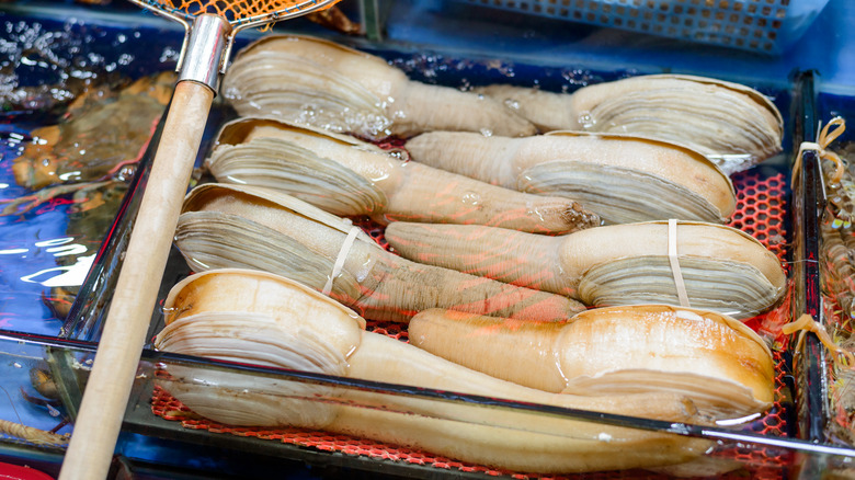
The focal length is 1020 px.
Input: I need the length of the stainless steel ferrule located at (205,50).
Output: 4.9 cm
Input: What's the z-distance of the white rubber band located at (676,264) from the camera?
Output: 74.5 cm
Input: How wide does the white rubber band located at (676,264) measure?
Output: 0.6 cm
Input: Edge to edge, how wide is the stainless steel ferrule located at (205,50)?
Output: 2.7 cm
